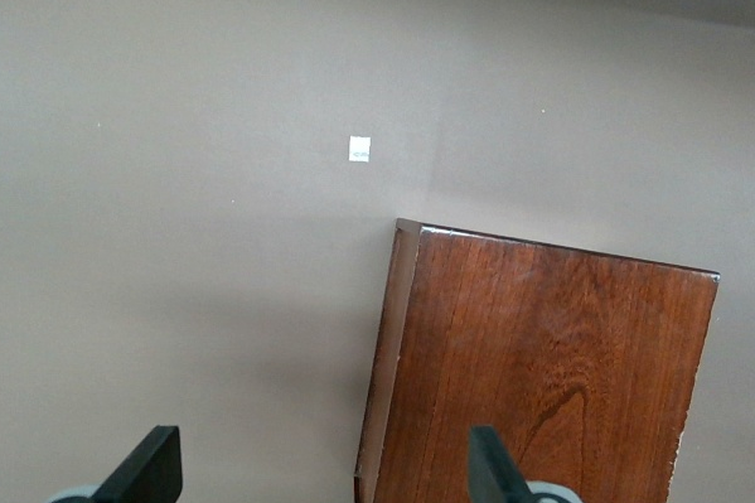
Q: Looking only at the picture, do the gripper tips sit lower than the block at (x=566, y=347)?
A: Yes.
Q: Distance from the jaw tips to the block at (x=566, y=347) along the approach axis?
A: The block at (x=566, y=347) is 24.2 cm ahead.
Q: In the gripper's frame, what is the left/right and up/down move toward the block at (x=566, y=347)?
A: The gripper should go 18.7 cm to the right and 3.4 cm down.
